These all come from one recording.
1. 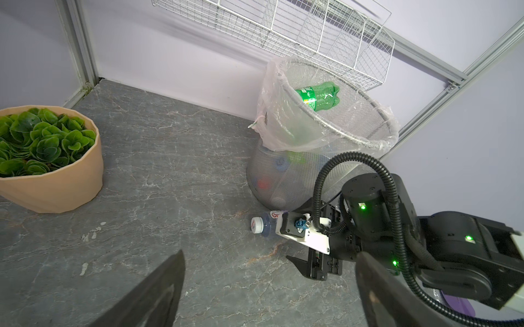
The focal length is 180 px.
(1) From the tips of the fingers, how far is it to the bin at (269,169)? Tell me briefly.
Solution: The bin at (269,169) is 32.3 centimetres away.
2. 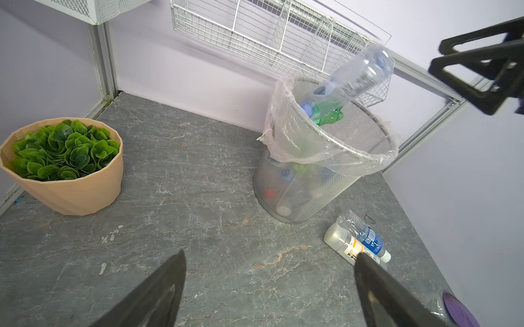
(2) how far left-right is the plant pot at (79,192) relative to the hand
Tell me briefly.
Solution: For the plant pot at (79,192): 28.8 centimetres to the left.
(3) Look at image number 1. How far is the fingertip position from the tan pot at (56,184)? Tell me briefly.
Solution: That's about 33.9 centimetres.
